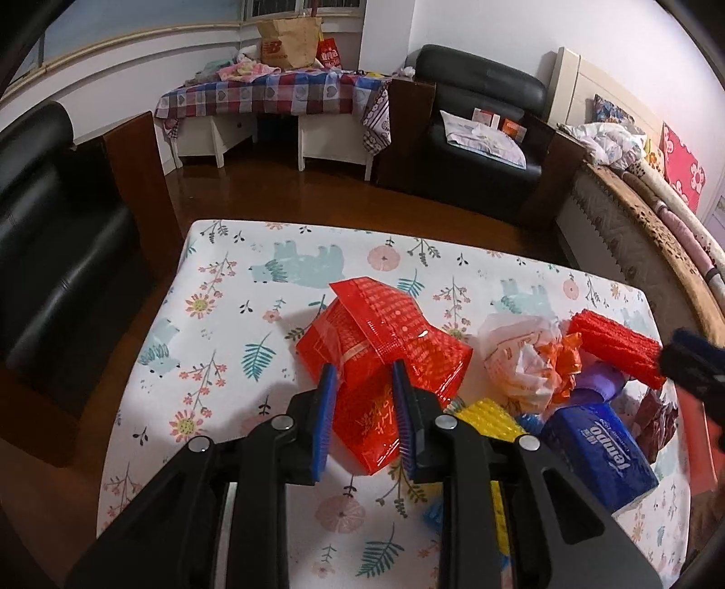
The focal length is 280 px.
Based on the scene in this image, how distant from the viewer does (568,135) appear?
2.945 feet

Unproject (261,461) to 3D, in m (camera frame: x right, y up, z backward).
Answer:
(-0.026, -0.042, -0.060)

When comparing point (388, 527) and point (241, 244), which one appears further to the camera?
point (241, 244)

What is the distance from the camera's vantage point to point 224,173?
1.292 m

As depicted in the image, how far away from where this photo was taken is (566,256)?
1.011m

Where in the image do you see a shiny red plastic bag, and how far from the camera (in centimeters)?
(385, 345), 12.7 centimeters

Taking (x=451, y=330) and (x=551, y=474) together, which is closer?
(x=551, y=474)

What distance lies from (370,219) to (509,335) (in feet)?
3.331

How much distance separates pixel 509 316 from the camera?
0.191 metres

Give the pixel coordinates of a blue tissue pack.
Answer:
(598, 453)

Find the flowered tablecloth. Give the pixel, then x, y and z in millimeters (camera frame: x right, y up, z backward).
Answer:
(254, 326), at (-68, -17, -164)

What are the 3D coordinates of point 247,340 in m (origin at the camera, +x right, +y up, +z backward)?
(-0.070, -0.025, -0.157)

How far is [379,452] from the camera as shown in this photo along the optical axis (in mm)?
117

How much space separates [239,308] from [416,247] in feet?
0.448

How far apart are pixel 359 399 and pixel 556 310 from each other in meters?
0.190

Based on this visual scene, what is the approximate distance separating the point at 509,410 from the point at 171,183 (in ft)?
5.813

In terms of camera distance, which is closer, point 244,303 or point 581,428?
point 581,428

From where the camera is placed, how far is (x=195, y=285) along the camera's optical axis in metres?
0.173

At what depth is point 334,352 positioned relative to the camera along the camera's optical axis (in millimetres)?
136

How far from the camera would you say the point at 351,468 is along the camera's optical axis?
120mm
